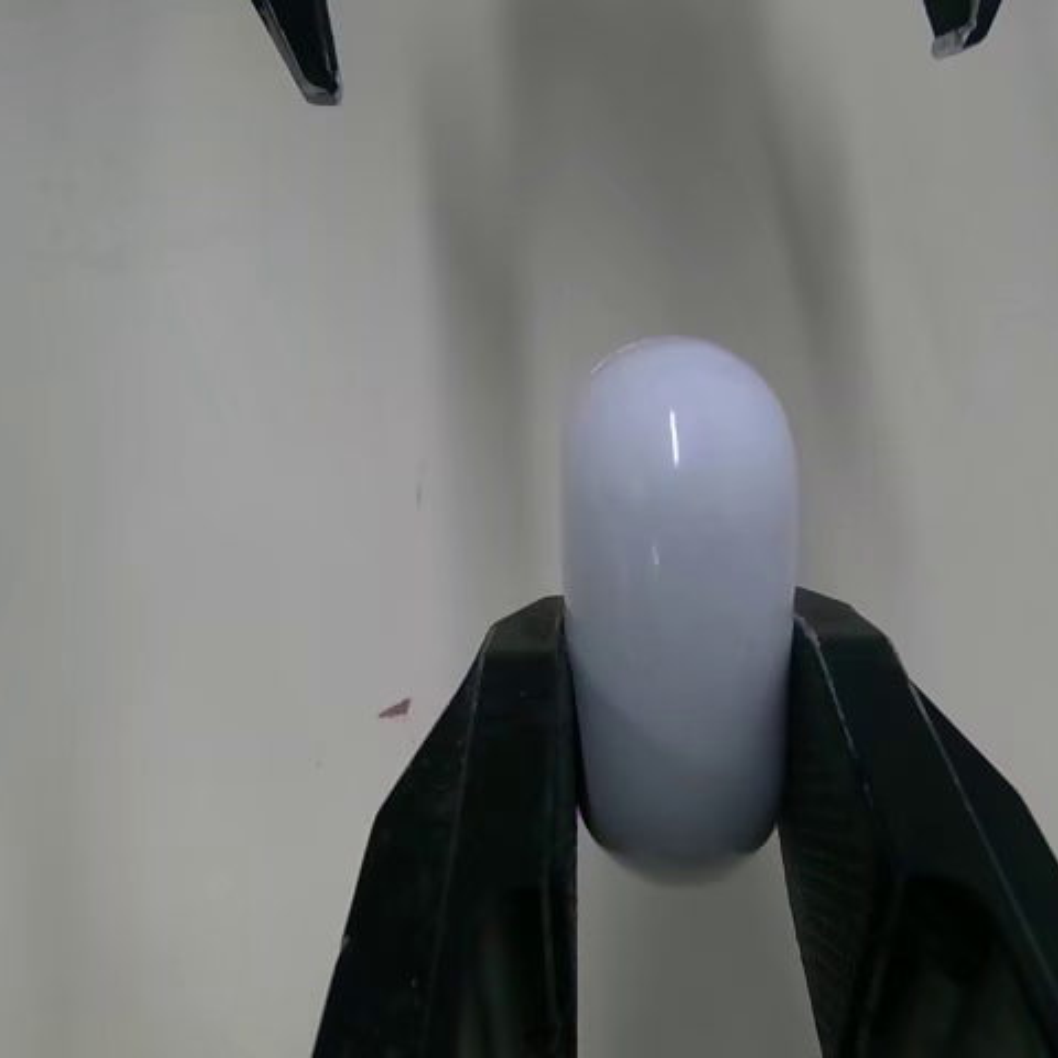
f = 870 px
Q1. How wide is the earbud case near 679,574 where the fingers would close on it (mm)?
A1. Approximately 20 millimeters.

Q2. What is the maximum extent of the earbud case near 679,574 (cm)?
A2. Approximately 4.9 centimeters.

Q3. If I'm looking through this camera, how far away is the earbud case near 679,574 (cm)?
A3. Approximately 7.1 centimeters.

